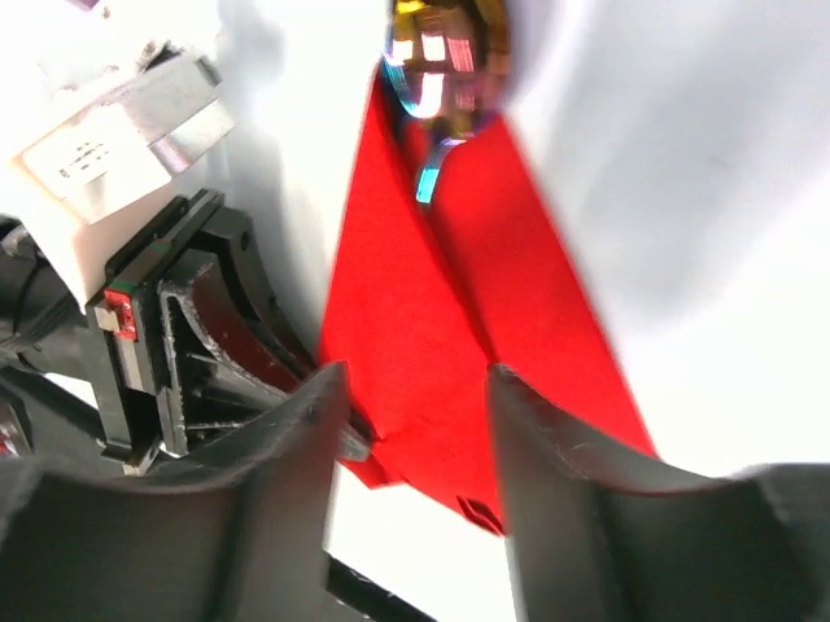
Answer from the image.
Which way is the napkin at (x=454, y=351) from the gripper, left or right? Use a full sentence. Measured against the claw, the napkin at (x=454, y=351) lies right.
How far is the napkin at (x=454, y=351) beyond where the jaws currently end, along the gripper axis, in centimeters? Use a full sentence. In the pointing direction, the distance still to close between the jaws and the napkin at (x=454, y=351) is 3.5 centimeters.
